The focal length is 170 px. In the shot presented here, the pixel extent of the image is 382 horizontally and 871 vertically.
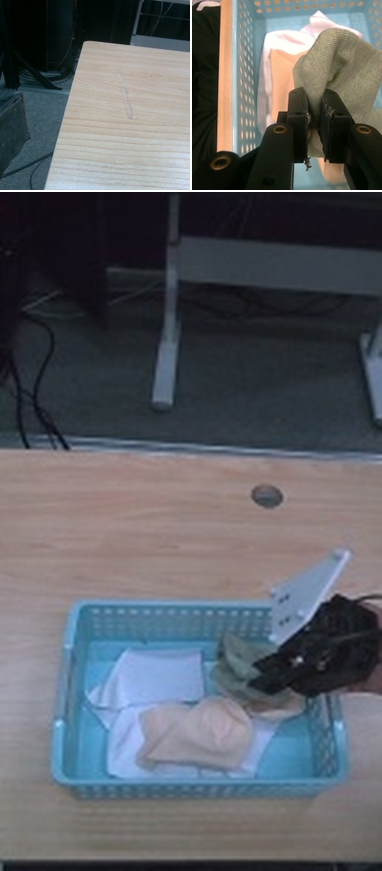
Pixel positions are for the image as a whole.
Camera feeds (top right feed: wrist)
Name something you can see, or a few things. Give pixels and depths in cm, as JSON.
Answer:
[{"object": "grey-green cloth", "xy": [342, 67], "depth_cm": 10.5}]

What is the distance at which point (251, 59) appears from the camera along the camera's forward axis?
25.4 centimetres

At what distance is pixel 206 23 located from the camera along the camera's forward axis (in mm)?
320

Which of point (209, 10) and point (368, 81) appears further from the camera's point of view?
point (209, 10)

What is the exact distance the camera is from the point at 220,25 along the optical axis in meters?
0.318

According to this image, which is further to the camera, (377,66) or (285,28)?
(285,28)

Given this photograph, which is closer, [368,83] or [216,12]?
[368,83]

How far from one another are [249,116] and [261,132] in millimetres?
37

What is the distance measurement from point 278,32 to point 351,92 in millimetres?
193

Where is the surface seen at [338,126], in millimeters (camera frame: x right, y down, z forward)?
(23, 14, 76)

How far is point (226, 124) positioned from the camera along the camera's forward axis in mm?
256

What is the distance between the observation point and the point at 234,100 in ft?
0.593

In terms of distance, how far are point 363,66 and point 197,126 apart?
0.284m

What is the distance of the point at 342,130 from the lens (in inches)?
3.00

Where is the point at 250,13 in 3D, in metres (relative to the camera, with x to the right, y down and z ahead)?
(-0.056, -0.124, 0.264)

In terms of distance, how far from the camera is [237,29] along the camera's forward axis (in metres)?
0.203

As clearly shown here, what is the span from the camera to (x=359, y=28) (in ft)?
0.927
